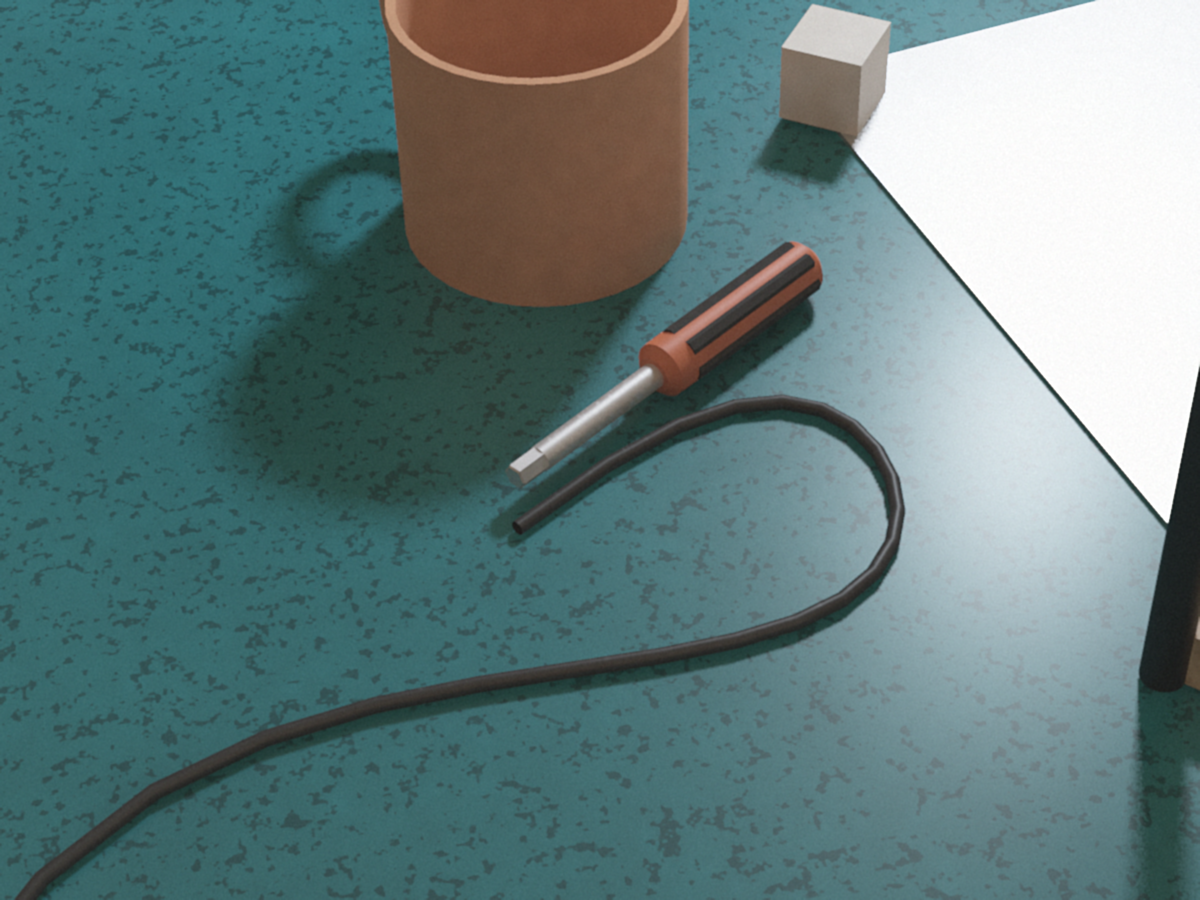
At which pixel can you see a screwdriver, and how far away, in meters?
(689,348), 0.691 meters

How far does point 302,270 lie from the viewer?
2.450 feet

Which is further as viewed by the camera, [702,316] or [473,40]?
[473,40]

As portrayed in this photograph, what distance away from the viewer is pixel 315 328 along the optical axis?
726 millimetres

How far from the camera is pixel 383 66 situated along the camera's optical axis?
828 mm

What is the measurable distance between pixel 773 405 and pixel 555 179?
91mm

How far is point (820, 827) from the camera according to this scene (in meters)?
0.585

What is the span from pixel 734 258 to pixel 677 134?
4.7cm

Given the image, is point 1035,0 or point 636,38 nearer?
point 636,38

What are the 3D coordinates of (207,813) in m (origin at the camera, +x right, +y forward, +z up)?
(-0.096, 0.592, -0.089)

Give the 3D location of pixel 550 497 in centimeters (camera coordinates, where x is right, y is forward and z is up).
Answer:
(-1.4, 66.4, -1.3)

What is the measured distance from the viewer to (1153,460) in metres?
0.674

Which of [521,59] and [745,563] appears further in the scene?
[521,59]

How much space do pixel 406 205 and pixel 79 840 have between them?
0.799ft

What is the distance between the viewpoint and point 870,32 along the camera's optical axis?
0.785 meters

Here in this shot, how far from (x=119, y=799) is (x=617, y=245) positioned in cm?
23.1

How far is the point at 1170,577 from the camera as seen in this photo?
586 mm

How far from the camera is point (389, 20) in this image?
2.303 feet
